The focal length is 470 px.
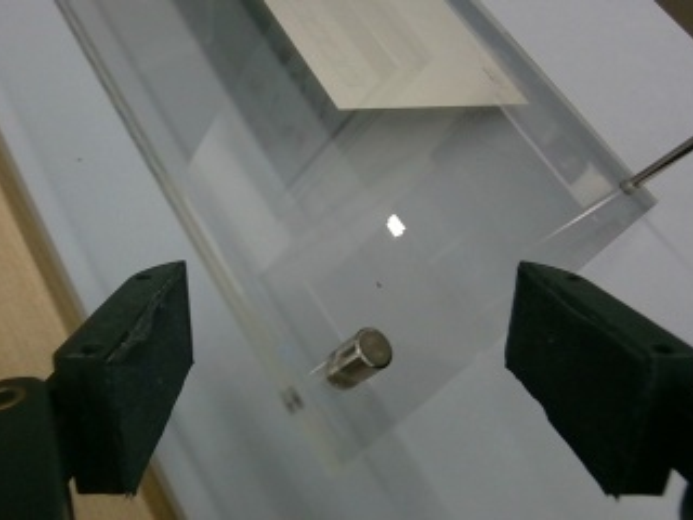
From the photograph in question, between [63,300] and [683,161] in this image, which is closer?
[63,300]

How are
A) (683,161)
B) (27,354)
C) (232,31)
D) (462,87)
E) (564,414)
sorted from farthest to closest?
(683,161) > (462,87) > (232,31) > (27,354) > (564,414)

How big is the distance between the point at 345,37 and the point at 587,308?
0.178 meters

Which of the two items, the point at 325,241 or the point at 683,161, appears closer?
the point at 325,241

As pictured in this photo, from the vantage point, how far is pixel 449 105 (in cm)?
22.3

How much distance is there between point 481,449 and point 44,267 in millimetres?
144

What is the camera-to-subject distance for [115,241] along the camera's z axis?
137 millimetres

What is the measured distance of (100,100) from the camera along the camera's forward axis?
0.496 feet

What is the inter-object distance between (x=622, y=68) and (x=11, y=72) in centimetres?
34.6

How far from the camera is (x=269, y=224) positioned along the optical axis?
0.159 meters

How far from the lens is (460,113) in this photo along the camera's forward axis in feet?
0.734

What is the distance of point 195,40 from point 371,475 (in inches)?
6.64

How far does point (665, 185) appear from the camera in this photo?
27.0 cm

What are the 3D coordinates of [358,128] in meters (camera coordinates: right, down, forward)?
(0.005, -0.054, 0.194)

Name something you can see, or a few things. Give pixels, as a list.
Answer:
- short silver standoff cap (362, 358)

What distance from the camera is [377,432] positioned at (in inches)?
5.53

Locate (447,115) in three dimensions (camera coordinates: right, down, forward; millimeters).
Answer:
(46, -66, 219)

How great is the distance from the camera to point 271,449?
5.16 inches
